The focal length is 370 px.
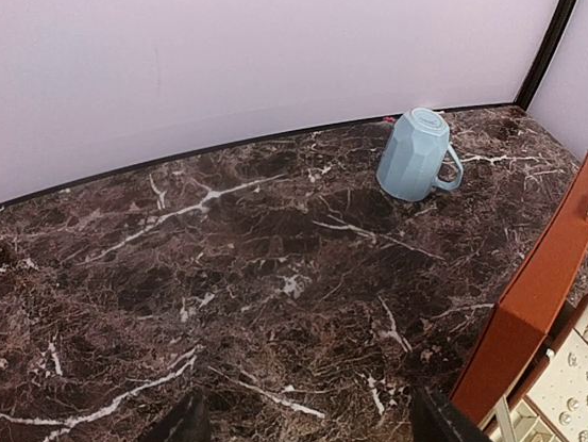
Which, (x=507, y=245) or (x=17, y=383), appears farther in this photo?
(x=507, y=245)

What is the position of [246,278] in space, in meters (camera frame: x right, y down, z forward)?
(-0.051, 0.061, 0.386)

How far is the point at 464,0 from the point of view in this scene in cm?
51.0

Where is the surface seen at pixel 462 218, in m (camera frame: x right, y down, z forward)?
(0.234, -0.003, 0.473)

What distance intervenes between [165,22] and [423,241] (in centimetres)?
41.9

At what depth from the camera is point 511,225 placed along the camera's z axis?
47.5 centimetres

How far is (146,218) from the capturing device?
426 mm

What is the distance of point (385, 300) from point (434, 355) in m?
0.08

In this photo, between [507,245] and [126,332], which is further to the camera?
[507,245]

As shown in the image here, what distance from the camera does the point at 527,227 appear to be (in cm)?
47.7

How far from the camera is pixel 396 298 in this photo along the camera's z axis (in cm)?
38.5

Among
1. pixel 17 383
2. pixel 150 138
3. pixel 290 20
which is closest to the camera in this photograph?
pixel 17 383

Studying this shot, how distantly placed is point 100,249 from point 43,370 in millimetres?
157

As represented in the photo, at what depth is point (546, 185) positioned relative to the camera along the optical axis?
1.802 ft

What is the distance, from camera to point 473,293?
0.40 meters

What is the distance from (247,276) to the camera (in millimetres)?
389

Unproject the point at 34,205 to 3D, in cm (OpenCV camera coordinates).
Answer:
(-36.2, -2.1, 42.1)

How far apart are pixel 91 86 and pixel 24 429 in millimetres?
397

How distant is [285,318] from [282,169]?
22.2 cm

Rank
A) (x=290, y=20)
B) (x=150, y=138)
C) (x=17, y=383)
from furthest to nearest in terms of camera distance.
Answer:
(x=150, y=138) → (x=290, y=20) → (x=17, y=383)

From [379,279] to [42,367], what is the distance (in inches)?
14.86

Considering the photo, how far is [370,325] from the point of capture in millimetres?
362
